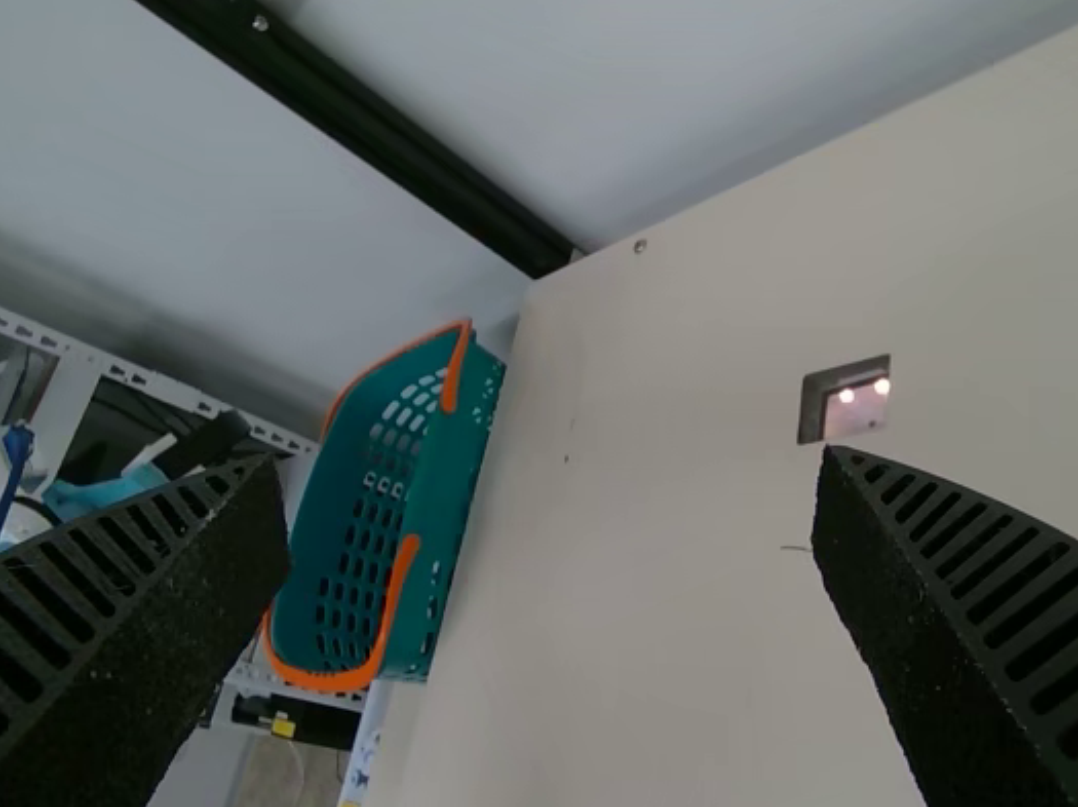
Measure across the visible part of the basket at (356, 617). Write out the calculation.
Physical size ≈ 38.6 cm
Edges: (334, 693), (428, 335)
Size in pixels = √((428 - 334)² + (693 - 335)²) = 370 px
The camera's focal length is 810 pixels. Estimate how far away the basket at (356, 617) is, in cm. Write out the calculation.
Distance from the camera = focal length · physical size / size in pixels = 810 · 38.6 / 370 = 84.5 cm
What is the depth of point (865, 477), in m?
0.10
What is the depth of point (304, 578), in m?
0.90
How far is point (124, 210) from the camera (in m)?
0.96
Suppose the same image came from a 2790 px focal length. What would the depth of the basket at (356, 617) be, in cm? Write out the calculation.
Distance from the camera = focal length · physical size / size in pixels = 2790 · 38.6 / 370 = 291.1 cm
